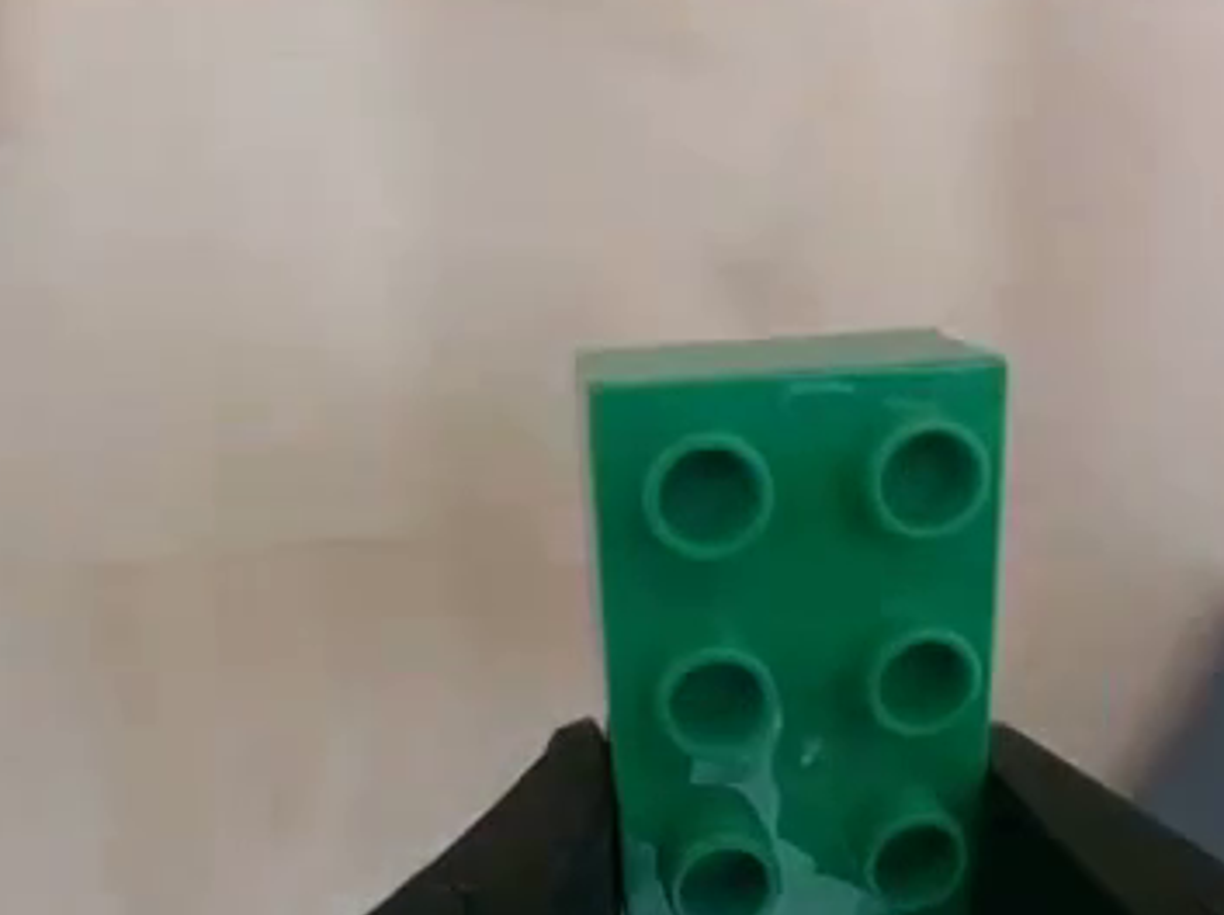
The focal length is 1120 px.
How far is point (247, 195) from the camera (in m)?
0.141
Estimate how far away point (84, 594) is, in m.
0.141
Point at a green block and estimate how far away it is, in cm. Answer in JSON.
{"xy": [802, 452], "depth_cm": 8.0}
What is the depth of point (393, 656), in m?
0.157
